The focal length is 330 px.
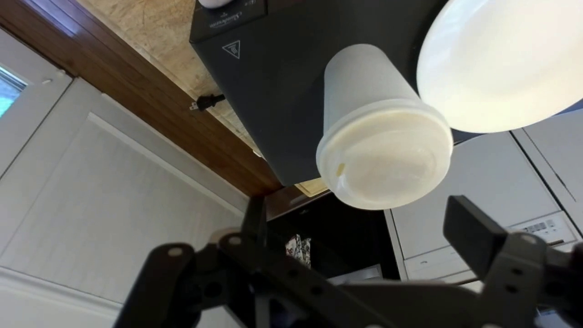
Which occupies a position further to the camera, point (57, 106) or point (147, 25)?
point (57, 106)

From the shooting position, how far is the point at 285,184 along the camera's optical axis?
1.354 ft

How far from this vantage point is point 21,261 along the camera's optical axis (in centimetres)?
109.8

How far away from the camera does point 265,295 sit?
0.309ft

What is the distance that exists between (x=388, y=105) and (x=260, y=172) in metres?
1.84

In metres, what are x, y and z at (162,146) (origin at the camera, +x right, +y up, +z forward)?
(-0.680, 0.105, 1.737)

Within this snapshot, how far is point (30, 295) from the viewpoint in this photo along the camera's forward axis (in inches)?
42.94

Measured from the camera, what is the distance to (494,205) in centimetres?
140.8

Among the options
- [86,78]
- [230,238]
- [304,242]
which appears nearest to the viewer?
[230,238]

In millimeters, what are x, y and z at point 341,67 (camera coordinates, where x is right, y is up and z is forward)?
(37, 77, 259)

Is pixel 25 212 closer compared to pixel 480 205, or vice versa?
pixel 25 212

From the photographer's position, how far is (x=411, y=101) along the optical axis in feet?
0.65

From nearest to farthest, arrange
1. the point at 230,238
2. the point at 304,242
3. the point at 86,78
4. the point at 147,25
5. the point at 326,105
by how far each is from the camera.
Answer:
the point at 230,238 < the point at 326,105 < the point at 147,25 < the point at 86,78 < the point at 304,242

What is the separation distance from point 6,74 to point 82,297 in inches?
34.91

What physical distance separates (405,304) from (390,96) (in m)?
0.15

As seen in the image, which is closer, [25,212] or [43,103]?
[25,212]

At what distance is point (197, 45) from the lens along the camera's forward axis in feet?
0.90

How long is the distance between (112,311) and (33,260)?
33.9 centimetres

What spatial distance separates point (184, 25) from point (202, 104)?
120 millimetres

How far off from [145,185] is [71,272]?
0.49 m

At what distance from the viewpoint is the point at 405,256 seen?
5.133 feet

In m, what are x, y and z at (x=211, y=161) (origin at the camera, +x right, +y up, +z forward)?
(-0.475, 0.029, 1.922)

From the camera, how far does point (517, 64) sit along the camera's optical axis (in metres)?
0.29
